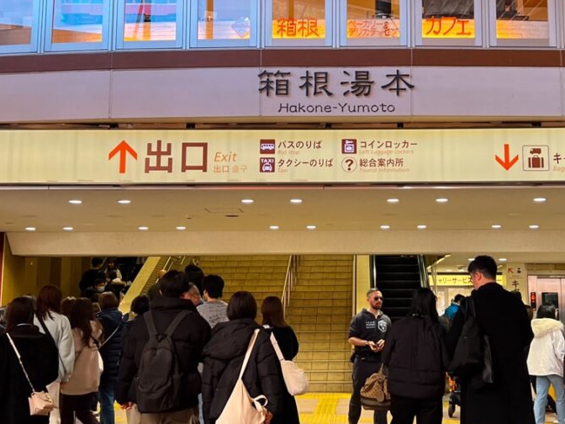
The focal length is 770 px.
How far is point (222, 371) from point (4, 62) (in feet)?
19.8

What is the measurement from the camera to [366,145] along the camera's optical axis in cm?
874

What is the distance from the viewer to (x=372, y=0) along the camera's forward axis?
908 cm

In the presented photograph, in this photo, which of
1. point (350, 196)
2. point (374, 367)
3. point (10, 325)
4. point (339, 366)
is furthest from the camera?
point (339, 366)

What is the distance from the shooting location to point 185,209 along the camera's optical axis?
1117 centimetres

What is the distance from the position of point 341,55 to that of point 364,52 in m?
0.27

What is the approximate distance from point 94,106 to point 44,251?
6082mm

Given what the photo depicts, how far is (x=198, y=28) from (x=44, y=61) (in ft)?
6.11

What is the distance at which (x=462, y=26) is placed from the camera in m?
8.91

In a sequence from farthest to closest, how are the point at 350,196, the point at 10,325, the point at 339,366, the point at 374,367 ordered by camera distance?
the point at 339,366
the point at 350,196
the point at 374,367
the point at 10,325

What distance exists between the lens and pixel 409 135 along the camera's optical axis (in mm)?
8711

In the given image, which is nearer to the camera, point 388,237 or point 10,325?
point 10,325

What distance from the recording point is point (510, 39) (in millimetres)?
8848

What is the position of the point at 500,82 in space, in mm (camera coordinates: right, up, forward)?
(2553, 1521, 8715)

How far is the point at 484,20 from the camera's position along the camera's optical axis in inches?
349

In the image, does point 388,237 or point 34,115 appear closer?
point 34,115

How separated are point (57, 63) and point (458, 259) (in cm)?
1251

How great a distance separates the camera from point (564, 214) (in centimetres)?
1139

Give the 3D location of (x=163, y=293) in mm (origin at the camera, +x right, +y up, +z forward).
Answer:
(-790, -542, 5299)

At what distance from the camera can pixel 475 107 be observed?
8.70m

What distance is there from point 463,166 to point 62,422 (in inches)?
194

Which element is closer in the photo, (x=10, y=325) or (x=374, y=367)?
(x=10, y=325)

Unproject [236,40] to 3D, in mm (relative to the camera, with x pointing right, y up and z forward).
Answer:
(-537, 2043, 9160)
